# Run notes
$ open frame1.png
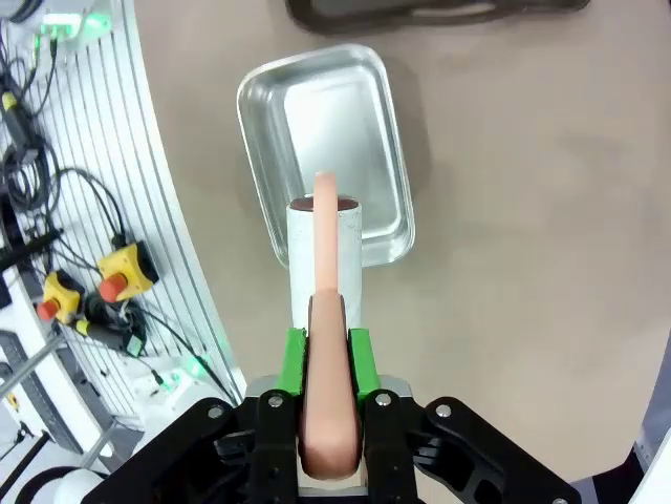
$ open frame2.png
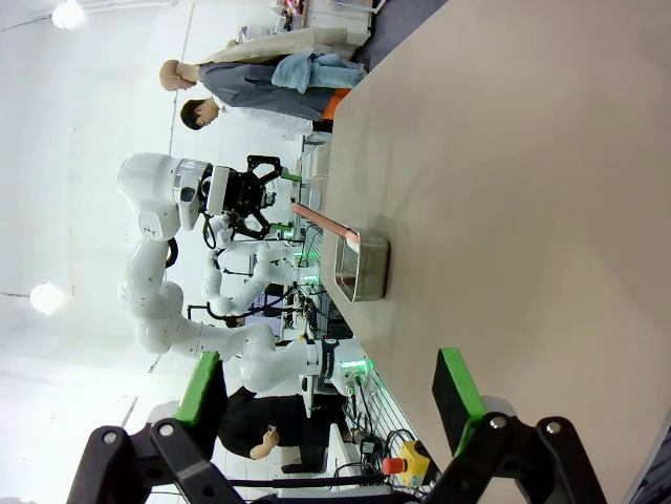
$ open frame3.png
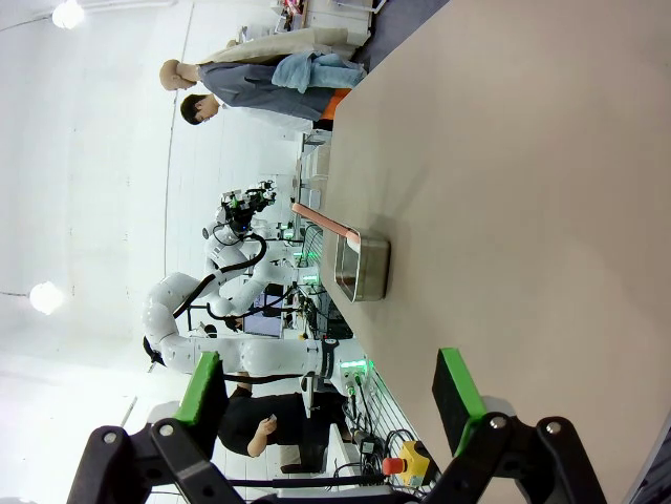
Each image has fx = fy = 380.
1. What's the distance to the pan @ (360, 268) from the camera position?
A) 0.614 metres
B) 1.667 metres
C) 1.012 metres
A) 0.614 metres
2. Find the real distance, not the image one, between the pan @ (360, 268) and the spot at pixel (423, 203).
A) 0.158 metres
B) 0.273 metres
A) 0.158 metres
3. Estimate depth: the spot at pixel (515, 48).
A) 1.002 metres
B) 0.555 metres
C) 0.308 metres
C) 0.308 metres
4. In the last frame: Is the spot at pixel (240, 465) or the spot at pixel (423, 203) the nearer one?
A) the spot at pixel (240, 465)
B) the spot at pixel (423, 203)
B) the spot at pixel (423, 203)
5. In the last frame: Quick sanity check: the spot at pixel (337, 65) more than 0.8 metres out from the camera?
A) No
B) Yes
B) Yes
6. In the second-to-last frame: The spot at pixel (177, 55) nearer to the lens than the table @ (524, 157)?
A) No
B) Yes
A) No
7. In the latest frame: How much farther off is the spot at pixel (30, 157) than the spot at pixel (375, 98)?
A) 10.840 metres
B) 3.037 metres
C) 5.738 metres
B) 3.037 metres
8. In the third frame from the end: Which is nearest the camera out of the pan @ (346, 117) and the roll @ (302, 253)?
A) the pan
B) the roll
B) the roll
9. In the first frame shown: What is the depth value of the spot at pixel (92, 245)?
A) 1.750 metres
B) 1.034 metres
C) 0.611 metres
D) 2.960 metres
C) 0.611 metres
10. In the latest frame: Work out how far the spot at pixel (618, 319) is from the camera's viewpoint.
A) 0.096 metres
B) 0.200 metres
B) 0.200 metres
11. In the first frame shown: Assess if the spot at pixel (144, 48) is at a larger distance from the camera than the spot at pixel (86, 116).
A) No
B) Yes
A) No
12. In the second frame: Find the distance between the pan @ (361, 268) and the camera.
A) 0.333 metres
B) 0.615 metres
B) 0.615 metres
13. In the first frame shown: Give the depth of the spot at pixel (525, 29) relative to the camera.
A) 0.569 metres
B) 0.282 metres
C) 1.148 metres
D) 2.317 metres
B) 0.282 metres
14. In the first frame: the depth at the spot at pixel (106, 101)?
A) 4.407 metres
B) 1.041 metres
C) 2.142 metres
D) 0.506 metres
D) 0.506 metres
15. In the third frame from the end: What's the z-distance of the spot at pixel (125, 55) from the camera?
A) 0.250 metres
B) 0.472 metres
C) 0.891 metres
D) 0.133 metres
B) 0.472 metres
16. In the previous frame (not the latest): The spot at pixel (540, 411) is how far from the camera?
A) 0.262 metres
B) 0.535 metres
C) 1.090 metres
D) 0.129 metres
A) 0.262 metres
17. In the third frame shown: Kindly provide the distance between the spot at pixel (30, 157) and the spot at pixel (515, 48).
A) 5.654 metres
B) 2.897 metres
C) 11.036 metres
A) 5.654 metres
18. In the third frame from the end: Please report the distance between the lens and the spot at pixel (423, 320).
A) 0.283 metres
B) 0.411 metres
B) 0.411 metres
